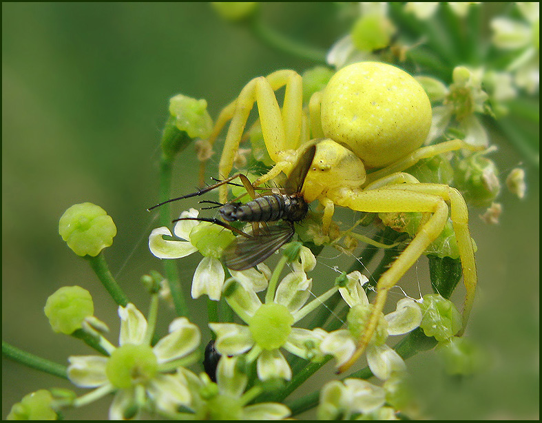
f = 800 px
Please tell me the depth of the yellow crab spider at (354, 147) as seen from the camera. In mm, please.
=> 47 millimetres.
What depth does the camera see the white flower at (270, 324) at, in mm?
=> 39 millimetres.
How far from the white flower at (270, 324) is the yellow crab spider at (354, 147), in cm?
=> 1.3 centimetres.
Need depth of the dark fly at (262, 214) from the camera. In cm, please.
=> 4.1 centimetres.
